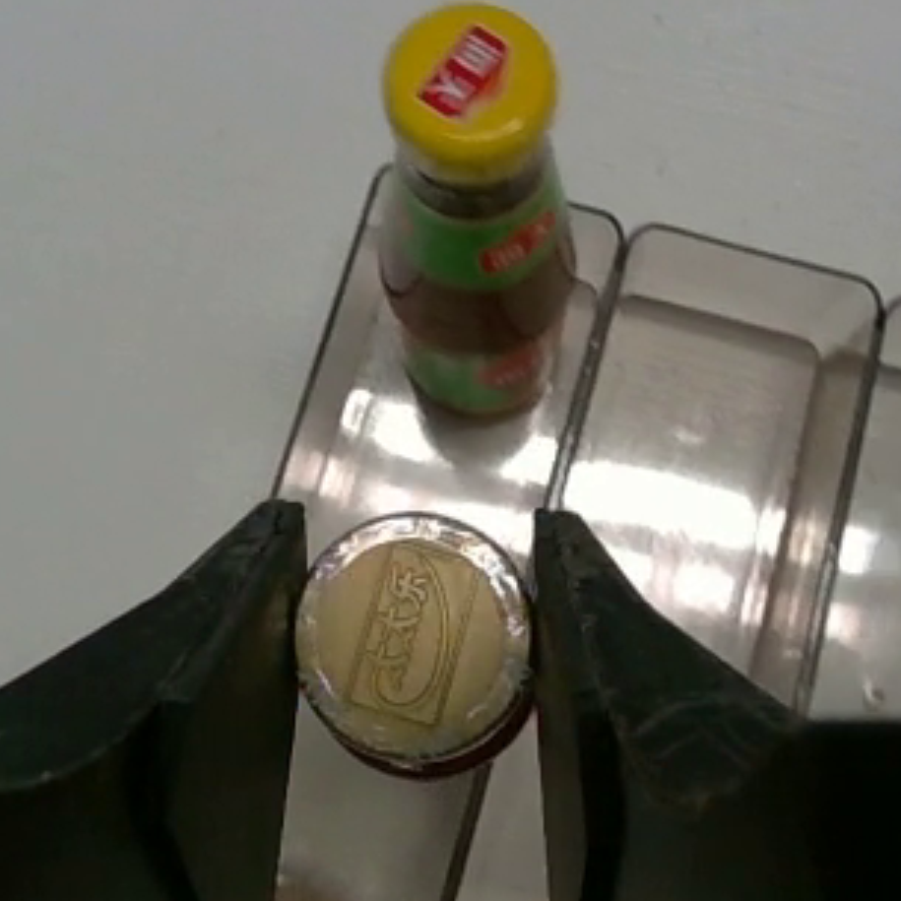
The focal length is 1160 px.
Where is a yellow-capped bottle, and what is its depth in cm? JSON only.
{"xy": [474, 249], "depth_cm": 25.4}
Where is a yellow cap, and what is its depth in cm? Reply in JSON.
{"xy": [468, 81], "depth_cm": 21.5}
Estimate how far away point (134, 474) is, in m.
0.394
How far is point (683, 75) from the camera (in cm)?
42.4
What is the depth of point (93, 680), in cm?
8.8
